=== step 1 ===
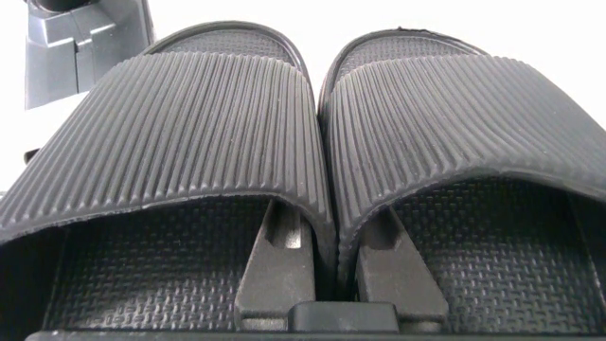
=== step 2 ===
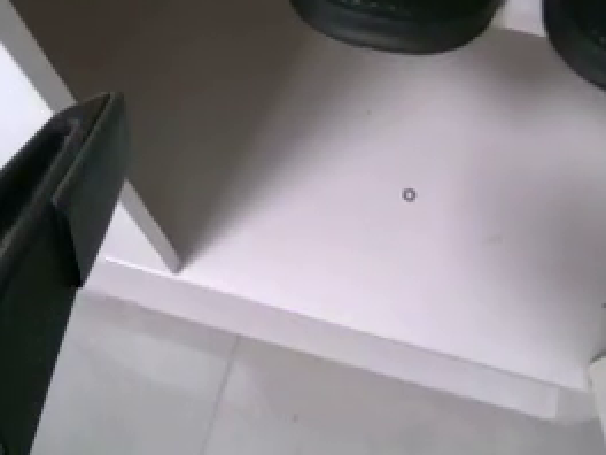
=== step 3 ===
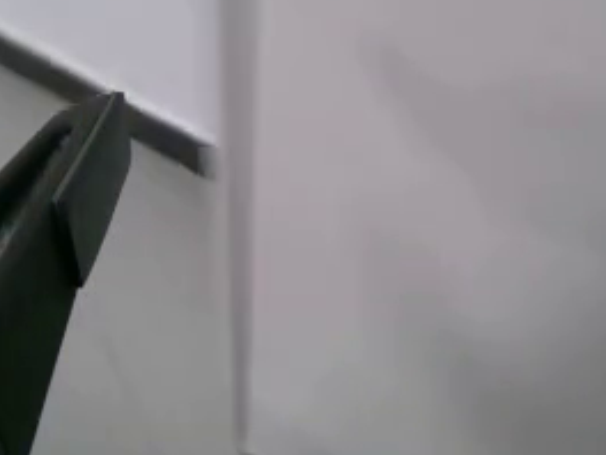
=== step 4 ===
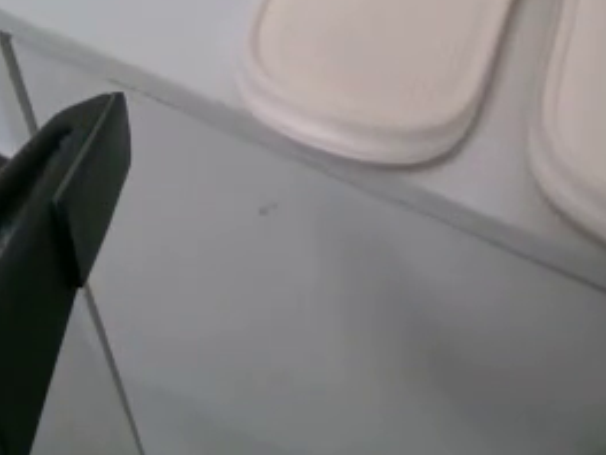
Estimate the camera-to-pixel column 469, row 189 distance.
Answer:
Approximately 21.2 cm.
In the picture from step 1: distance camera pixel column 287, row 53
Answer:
Approximately 15.0 cm.
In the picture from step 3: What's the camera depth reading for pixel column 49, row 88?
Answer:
Approximately 97.4 cm.
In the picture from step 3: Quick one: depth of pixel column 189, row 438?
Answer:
Approximately 83.9 cm.
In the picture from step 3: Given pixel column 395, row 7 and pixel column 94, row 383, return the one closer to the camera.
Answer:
Pixel column 395, row 7.
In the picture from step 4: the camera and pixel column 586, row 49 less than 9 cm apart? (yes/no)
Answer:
No.
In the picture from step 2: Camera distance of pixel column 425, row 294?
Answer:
Approximately 44.8 cm.
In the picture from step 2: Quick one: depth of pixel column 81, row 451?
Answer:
Approximately 57.8 cm.
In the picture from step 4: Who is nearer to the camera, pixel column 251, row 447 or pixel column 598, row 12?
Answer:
Pixel column 598, row 12.
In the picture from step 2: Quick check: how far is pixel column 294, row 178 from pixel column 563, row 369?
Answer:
Approximately 19.8 cm.
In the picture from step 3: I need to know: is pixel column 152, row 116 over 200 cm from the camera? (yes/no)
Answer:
No.
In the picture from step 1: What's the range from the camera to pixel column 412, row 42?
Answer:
Approximately 16.3 cm.
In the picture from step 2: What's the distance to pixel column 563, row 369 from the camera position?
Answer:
Approximately 43.2 cm.
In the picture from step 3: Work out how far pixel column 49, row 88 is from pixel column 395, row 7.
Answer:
Approximately 87.0 cm.
